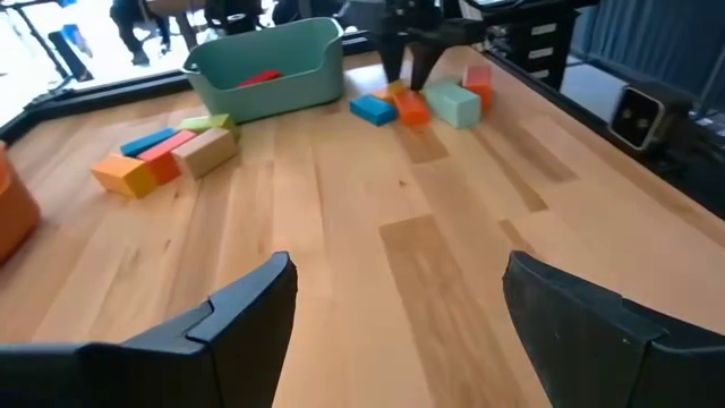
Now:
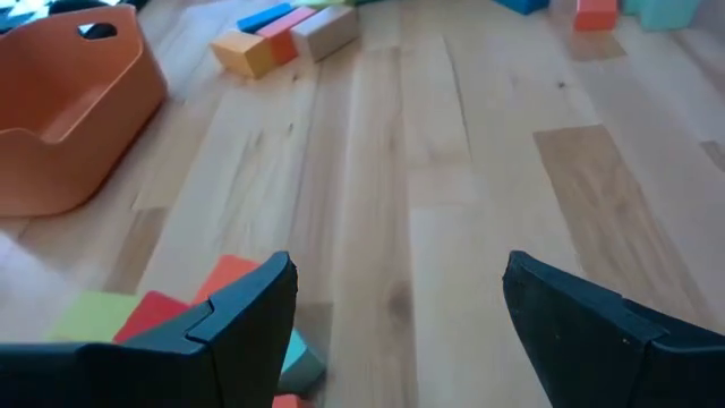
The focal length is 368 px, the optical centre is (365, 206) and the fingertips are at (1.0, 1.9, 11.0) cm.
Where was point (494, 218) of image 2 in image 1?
[346, 307]
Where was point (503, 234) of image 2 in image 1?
[354, 321]
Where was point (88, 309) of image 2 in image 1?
out of view
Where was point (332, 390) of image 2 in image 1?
out of view
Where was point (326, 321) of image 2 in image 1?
out of view
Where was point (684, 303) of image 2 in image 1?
[493, 367]
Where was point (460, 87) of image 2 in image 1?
[322, 192]
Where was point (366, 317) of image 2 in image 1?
out of view
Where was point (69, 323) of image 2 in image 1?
out of view
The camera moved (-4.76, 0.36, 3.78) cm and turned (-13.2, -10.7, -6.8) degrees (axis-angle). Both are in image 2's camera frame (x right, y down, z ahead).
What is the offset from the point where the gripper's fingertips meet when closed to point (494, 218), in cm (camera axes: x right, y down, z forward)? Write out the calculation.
Match in image 1: (346, 307)
Lens distortion: small
With the camera's turn undone = (346, 307) rotated by (13.2, 10.7, 6.8) degrees = (408, 221)
Shift in x = 408 - 494 = -86 px
Pixels from centre = 408 - 365 = 43 px
Depth = (focal length * move right - pixels from centre * move ahead) / shift = (368 * (-4.76) - 43 * 3.78) / (-86) = (-1751.68 - 162.54) / (-86) = -1914.22 / (-86) = 22.3 cm
Right of the camera = (x - centre x) * depth / focal length = (494 - 365) * 22.3 / 368 = 7.8 cm
Down from the camera = (y - centre y) * depth / focal length = (218 - 206) * 22.3 / 368 = 0.7 cm
Offset = (right, down, depth) - fingertips = (7.8, 0.7, 22.3) - (1.0, 1.9, 11.0) = (6.8, -1.2, 11.3) cm
Is that point where the fingertips would close? no
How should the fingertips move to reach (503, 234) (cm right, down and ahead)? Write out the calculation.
Match in image 1: (354, 321)
Lens distortion: small
With the camera's turn undone = (354, 321) rotated by (13.2, 10.7, 6.8) degrees = (414, 235)
Shift in x = 414 - 503 = -89 px
Pixels from centre = 414 - 365 = 49 px
Depth = (focal length * move right - pixels from centre * move ahead) / shift = (368 * (-4.76) - 49 * 3.78) / (-89) = (-1751.68 - 185.22) / (-89) = -1936.9 / (-89) = 21.8 cm
Right of the camera = (x - centre x) * depth / focal length = (503 - 365) * 21.8 / 368 = 8.2 cm
Down from the camera = (y - centre y) * depth / focal length = (234 - 206) * 21.8 / 368 = 1.7 cm
Offset = (right, down, depth) - fingertips = (8.2, 1.7, 21.8) - (1.0, 1.9, 11.0) = (7.2, -0.2, 10.8) cm
Is that point where the fingertips would close? no
